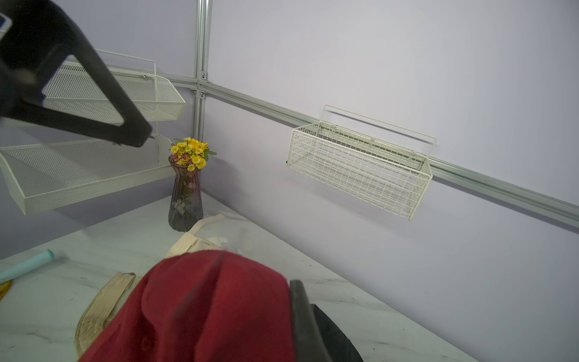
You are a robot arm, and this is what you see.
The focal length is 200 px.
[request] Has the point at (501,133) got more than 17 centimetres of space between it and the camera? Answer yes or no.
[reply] yes
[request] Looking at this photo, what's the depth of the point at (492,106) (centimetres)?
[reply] 38.5 centimetres
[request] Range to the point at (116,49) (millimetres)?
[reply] 521 millimetres
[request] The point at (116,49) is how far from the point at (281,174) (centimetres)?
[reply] 54.0 centimetres
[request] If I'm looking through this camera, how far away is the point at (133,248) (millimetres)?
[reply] 548 millimetres
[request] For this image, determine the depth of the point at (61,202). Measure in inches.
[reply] 16.8 inches
